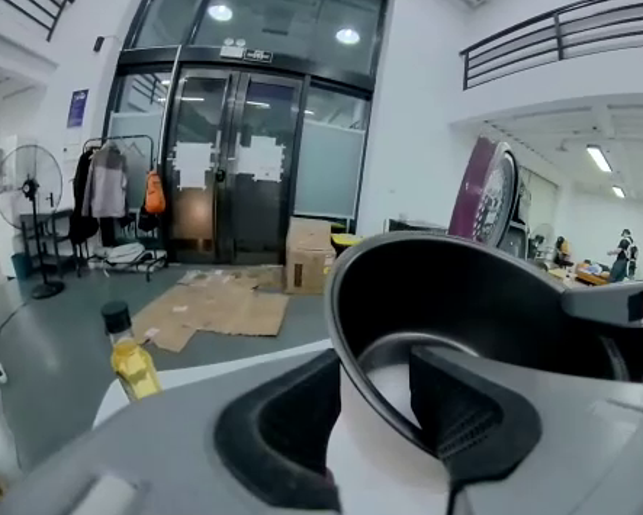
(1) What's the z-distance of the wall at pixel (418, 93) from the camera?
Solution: Estimated at 229.7 cm.
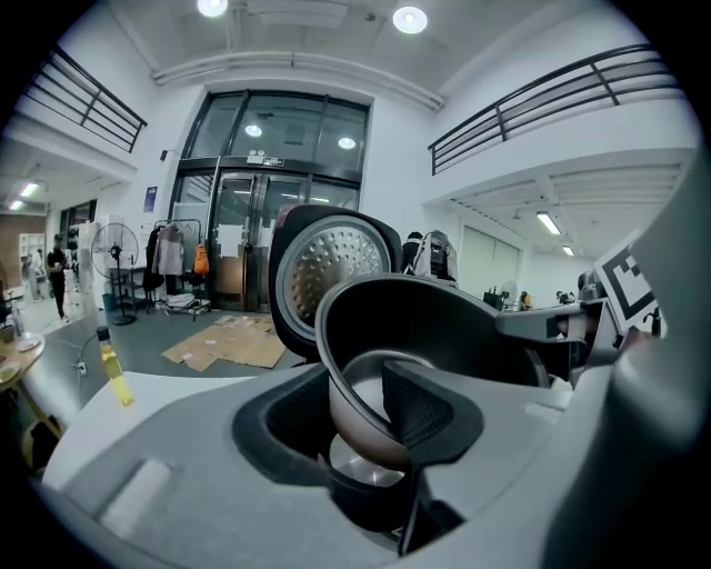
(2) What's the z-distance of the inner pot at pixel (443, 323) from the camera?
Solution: Estimated at 17.2 cm.
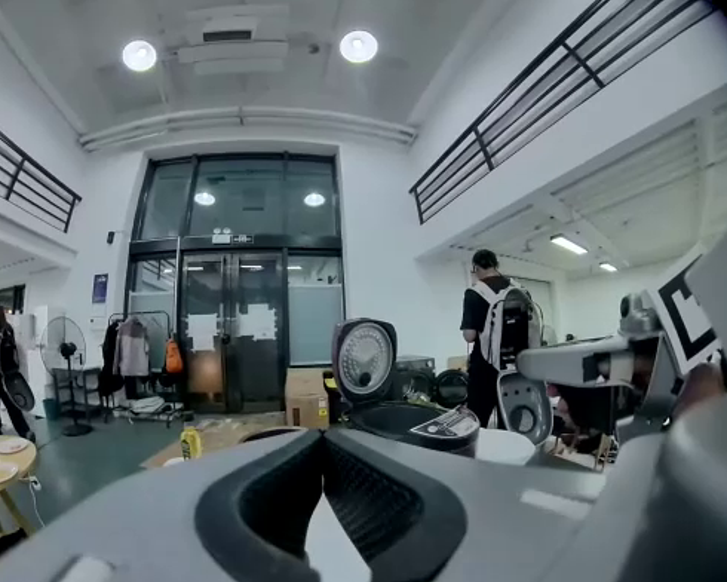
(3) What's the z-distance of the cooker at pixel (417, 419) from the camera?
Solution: Estimated at 63.1 cm.
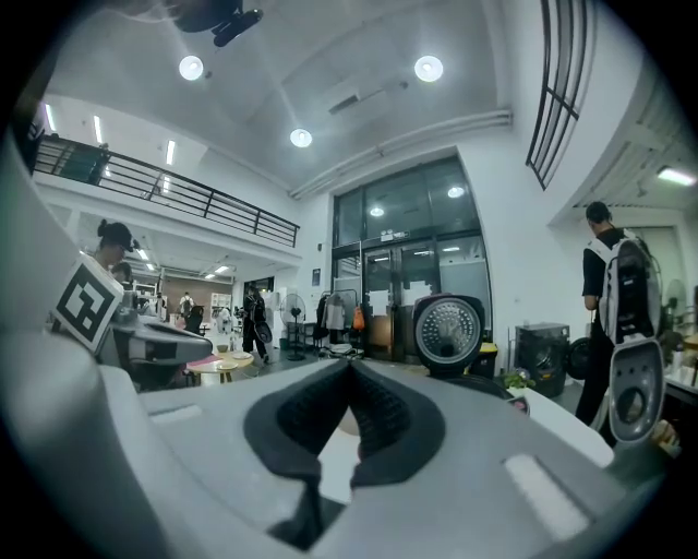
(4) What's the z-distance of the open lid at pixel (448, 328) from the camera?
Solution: Estimated at 50.6 cm.
